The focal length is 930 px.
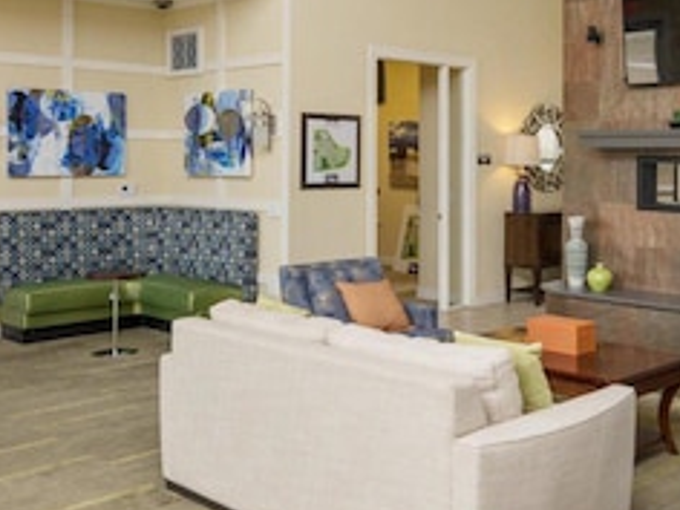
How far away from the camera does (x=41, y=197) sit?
8041 millimetres

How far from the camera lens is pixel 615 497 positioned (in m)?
3.36

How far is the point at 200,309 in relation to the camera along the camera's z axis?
24.2 feet

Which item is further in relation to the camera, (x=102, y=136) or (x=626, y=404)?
(x=102, y=136)

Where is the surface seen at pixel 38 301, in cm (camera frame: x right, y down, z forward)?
(-215, 30, 749)

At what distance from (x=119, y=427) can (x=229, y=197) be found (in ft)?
9.81

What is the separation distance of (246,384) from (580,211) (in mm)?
3443

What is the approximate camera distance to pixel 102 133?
27.0ft

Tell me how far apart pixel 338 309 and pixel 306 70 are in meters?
2.65

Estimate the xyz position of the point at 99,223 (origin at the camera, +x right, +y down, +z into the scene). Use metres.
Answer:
(-1.94, -0.30, 8.30)

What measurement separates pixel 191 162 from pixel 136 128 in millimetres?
604

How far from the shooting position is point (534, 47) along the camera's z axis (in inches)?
355

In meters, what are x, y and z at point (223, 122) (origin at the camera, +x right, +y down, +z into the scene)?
(-0.91, -1.11, 7.86)

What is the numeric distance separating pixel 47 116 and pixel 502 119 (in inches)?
156

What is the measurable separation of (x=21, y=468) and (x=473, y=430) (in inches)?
100

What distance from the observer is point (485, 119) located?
866 cm

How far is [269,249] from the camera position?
24.8 ft

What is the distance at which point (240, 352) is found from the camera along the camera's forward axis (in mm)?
3762

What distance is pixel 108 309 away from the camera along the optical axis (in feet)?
25.9
